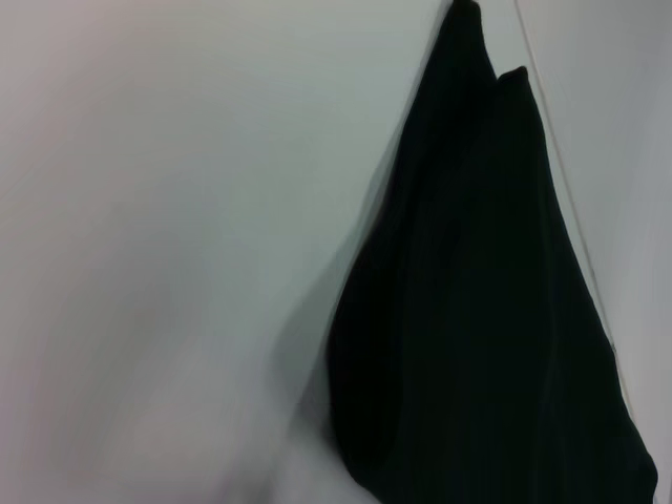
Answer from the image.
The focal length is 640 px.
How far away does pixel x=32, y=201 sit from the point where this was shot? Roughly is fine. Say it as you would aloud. One hundred twenty-three millimetres.
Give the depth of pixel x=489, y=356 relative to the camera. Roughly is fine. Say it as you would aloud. Two hundred eighty-three millimetres.
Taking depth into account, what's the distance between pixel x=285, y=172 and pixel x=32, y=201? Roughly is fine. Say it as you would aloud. Seventy-eight millimetres.
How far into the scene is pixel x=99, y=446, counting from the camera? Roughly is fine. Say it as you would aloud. One hundred thirty-six millimetres.
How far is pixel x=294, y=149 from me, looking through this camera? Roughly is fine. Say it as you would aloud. One hundred ninety millimetres.
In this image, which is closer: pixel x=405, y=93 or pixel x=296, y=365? Pixel x=296, y=365.
